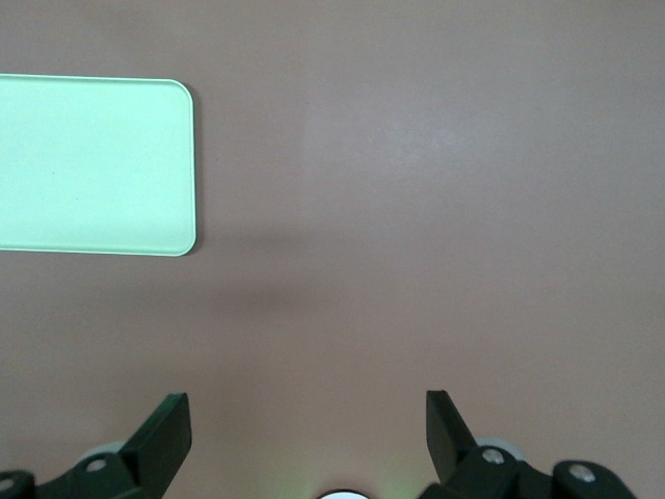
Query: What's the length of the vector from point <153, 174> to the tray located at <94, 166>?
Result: I get 9.3 centimeters.
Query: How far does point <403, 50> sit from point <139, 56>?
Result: I get 39.0 centimeters.
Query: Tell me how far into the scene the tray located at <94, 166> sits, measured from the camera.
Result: It's 61.8 centimeters away.
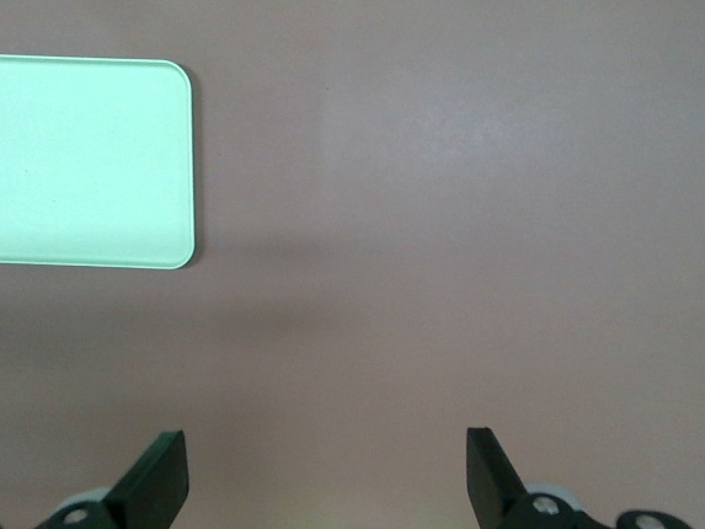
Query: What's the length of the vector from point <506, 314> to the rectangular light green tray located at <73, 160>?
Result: I get 61.0 centimeters.
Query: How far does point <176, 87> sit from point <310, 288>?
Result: I get 30.9 centimeters.
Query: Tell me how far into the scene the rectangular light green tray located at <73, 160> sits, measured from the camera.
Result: It's 62.2 centimeters away.
